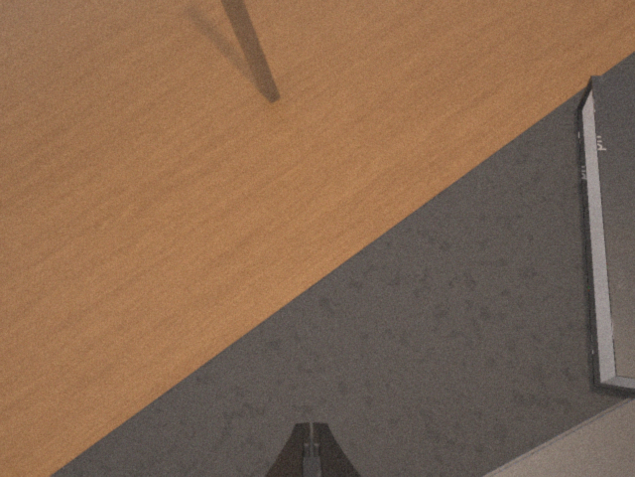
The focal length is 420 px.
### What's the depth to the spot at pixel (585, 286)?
0.17 meters

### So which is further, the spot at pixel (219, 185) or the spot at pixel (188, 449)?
the spot at pixel (219, 185)

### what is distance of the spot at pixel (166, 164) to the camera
1.61 meters

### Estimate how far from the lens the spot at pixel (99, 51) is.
2.09 meters

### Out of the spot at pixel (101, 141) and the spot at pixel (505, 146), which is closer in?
the spot at pixel (505, 146)

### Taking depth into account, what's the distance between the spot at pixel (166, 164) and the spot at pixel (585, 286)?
1.62 meters

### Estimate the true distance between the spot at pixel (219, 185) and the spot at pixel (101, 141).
0.64 meters

